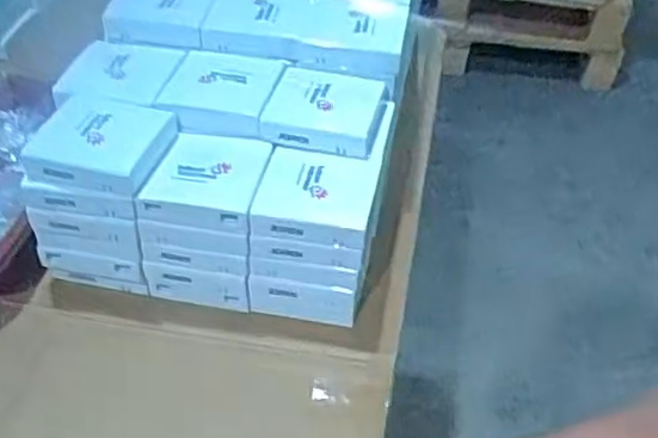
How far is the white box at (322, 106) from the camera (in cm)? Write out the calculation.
Edge pixels: (266, 104), (380, 123)
Physical size ≈ 9.3 cm
Apparent size = √((380 − 266)² + (123 − 104)²) = 116 px
Focal length ≈ 740 px
Distance = focal length × physical size / apparent size = 740 × 9.3 / 116 = 59.3 cm
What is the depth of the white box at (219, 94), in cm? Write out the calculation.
Edge pixels: (159, 93), (272, 92)
Physical size ≈ 9.1 cm
Apparent size = √((272 − 159)² + (93 − 92)²) = 113 px
Distance = focal length × physical size / apparent size = 740 × 9.1 / 113 = 59.6 cm
